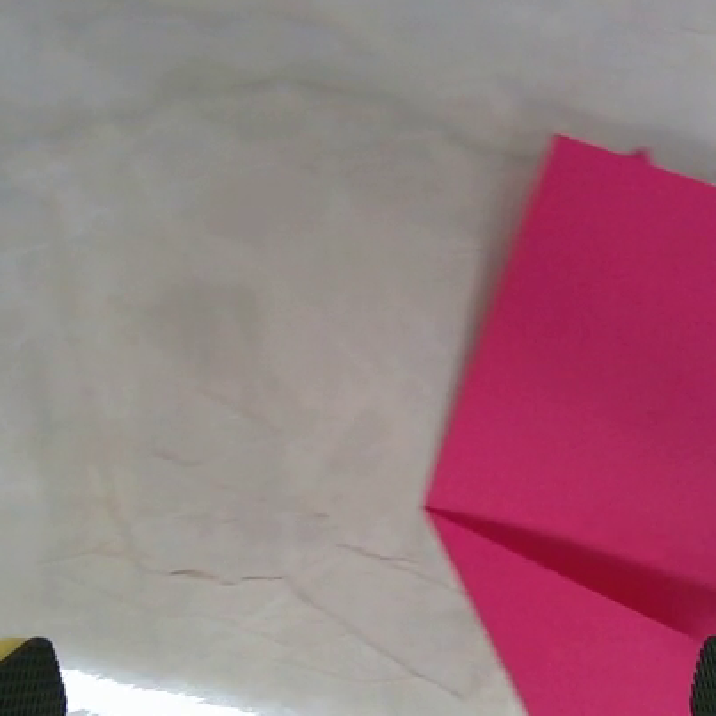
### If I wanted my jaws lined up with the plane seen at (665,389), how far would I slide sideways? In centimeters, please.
It comes to 7.5 cm right.

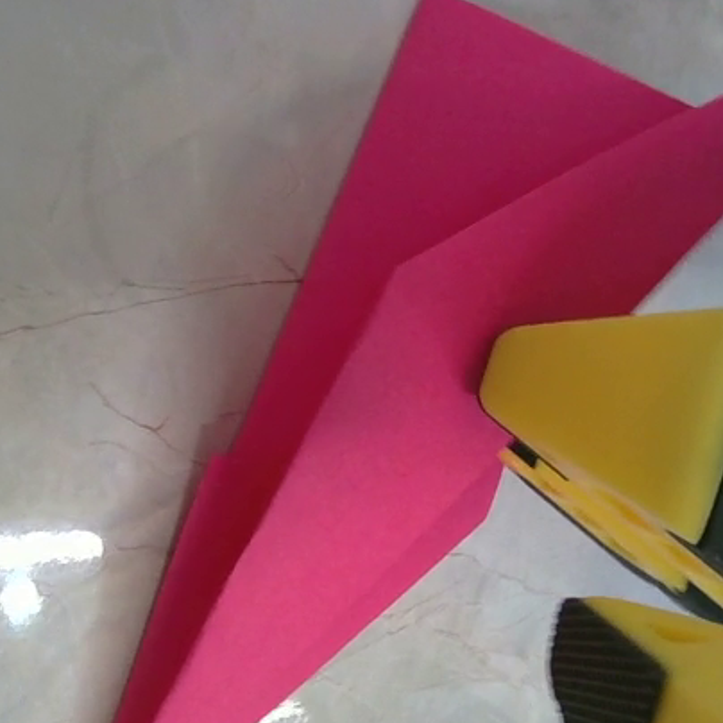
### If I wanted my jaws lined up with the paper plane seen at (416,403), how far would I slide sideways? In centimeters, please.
It comes to 2.7 cm right.

